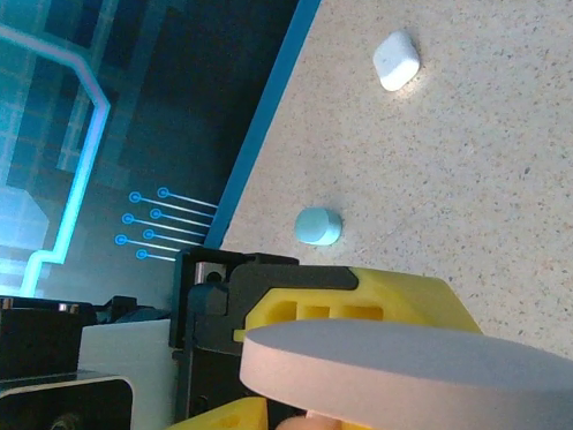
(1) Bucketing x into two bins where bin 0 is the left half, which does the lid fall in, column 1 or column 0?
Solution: column 1
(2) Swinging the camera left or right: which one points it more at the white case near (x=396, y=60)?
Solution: right
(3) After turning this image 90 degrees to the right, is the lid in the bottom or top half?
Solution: bottom
